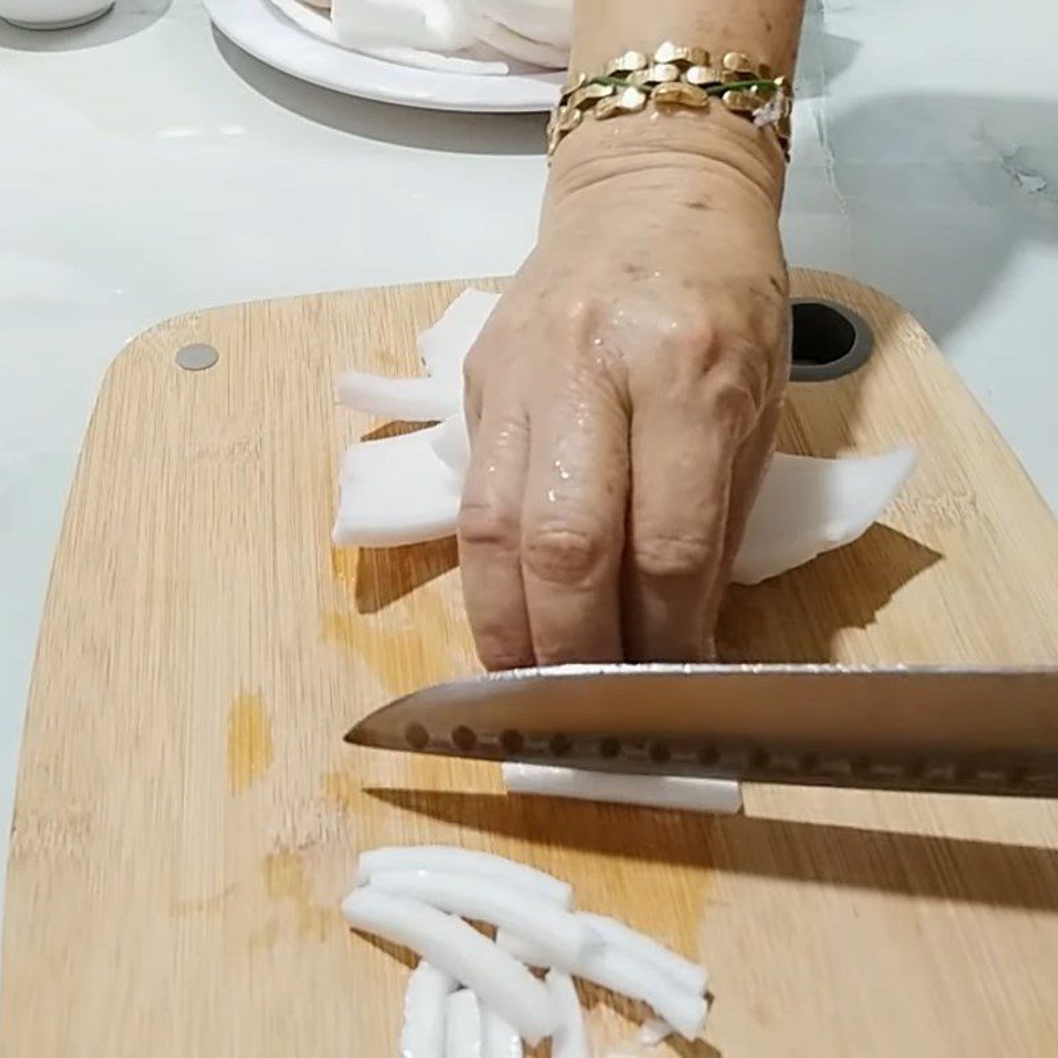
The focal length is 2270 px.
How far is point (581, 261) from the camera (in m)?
0.578
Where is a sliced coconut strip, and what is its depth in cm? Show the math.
Pixel: (624, 788)
Endpoints: (503, 775), (741, 799)
Size in pixels = √((741 − 503)² + (799 − 775)²) = 239 px
Actual size ≈ 5.8 cm
Distance = focal length × actual size / size in pixels = 2270 × 5.8 / 239 = 55.1 cm
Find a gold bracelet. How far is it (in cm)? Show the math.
Pixel: (675, 90)
Endpoints: (564, 93), (788, 87)
Size in pixels = √((788 − 564)² + (93 − 87)²) = 224 px
Actual size ≈ 6.1 cm
Distance = focal length × actual size / size in pixels = 2270 × 6.1 / 224 = 61.8 cm
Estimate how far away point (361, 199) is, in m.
0.812
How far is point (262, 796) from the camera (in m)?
0.556
